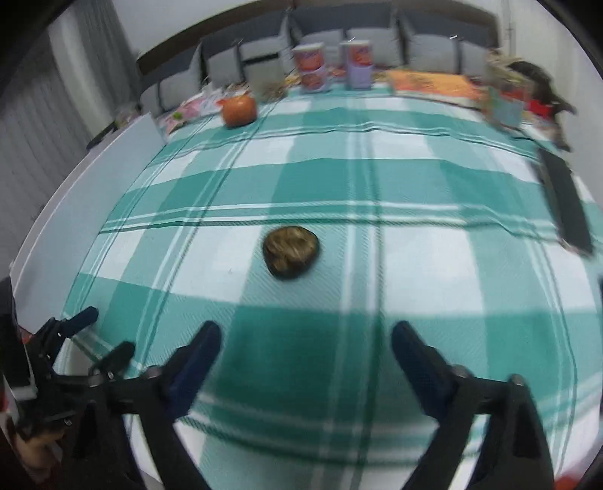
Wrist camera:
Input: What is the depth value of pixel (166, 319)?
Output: ~16.6 centimeters
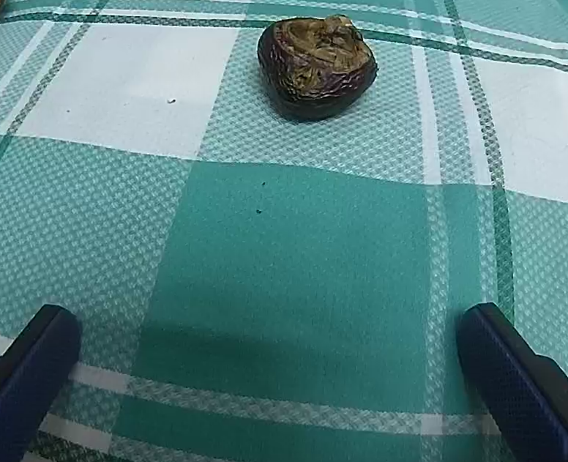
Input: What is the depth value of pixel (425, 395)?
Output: ~10.4 centimeters
